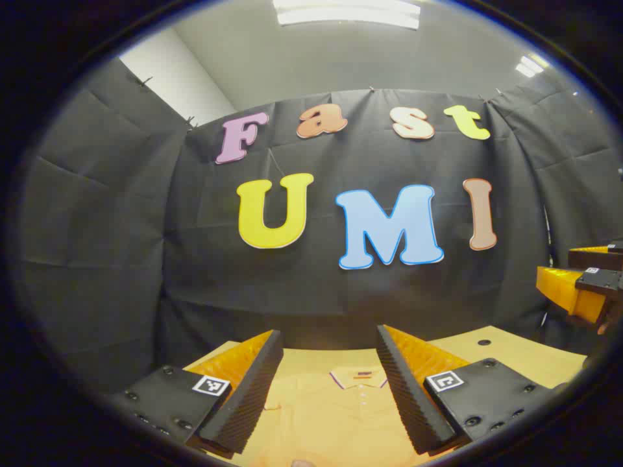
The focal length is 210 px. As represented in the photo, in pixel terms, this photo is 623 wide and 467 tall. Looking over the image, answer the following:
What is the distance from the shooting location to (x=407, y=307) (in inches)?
25.74

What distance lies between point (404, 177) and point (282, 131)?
0.69m

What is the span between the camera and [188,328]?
81.6cm

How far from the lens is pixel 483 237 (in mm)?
632

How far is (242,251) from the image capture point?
2.732ft

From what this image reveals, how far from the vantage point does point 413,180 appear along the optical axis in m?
0.74

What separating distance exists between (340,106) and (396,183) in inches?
25.60

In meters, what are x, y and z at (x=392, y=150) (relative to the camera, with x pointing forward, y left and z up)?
(0.801, -0.352, 0.421)

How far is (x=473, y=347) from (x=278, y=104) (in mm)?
1729

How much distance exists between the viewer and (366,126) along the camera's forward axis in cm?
87.1

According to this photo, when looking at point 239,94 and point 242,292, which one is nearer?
point 242,292

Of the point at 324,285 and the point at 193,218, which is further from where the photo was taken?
the point at 193,218

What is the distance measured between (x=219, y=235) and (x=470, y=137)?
131.9cm

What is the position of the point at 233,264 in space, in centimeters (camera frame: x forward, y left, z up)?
(82.9, 33.4, -14.9)

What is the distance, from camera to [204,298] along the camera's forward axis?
0.83m

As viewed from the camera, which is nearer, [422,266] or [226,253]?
[422,266]

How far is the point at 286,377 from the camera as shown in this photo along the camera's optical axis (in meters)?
0.48
